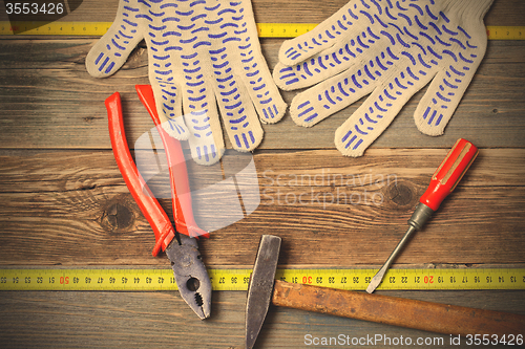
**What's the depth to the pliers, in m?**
About 0.30 meters from the camera.

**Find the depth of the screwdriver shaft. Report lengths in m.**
Approximately 0.31 meters.

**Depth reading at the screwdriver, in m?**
That's 0.30 meters.

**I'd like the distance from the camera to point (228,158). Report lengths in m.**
Somewhere near 0.33 meters.

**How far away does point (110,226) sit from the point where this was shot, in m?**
Roughly 0.32 meters.

